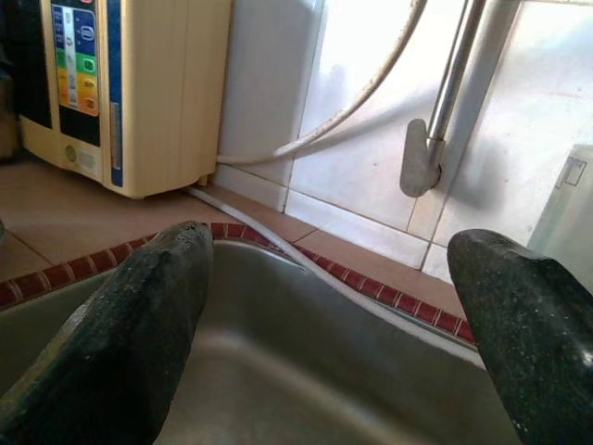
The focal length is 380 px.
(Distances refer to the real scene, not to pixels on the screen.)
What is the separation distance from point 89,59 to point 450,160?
1.261ft

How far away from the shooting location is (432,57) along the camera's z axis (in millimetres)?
369

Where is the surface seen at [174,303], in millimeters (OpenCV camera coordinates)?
(-24, 18, 72)

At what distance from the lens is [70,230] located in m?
0.361

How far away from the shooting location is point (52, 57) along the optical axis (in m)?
0.399

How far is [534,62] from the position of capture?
1.082 feet

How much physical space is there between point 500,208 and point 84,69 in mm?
450

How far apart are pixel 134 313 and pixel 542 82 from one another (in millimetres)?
393

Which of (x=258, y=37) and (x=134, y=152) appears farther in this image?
(x=258, y=37)

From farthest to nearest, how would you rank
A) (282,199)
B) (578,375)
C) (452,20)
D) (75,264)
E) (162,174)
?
1. (282,199)
2. (162,174)
3. (452,20)
4. (75,264)
5. (578,375)

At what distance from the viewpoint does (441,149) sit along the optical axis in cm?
35.3

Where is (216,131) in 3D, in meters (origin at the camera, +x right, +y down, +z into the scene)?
(-0.109, -0.116, 0.508)

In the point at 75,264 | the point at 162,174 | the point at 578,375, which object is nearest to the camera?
the point at 578,375

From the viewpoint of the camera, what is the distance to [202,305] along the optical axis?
0.090 meters

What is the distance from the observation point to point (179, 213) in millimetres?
441

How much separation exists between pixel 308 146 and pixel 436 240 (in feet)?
0.626

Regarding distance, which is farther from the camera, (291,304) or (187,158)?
(187,158)

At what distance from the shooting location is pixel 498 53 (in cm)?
34.0

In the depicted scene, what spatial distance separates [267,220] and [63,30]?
0.986 feet

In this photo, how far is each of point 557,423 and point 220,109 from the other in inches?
20.03

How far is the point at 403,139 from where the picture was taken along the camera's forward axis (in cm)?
40.2

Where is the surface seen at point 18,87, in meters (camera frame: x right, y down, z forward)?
(-0.341, -0.156, 0.448)

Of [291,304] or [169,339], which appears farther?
[291,304]
